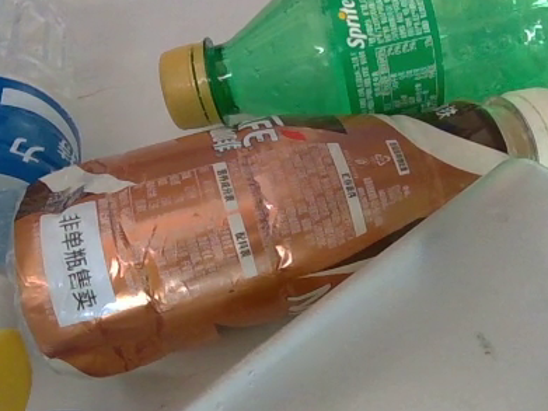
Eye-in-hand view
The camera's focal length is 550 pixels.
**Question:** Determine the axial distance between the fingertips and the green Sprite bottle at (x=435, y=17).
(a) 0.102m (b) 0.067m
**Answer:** (a)

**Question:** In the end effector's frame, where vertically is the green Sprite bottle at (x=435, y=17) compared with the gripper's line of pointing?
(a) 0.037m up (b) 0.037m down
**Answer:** (a)

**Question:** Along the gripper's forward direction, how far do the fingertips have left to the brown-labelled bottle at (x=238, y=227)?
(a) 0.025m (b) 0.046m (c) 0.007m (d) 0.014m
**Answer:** (b)

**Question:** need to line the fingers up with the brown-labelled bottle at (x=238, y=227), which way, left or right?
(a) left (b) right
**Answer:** (a)

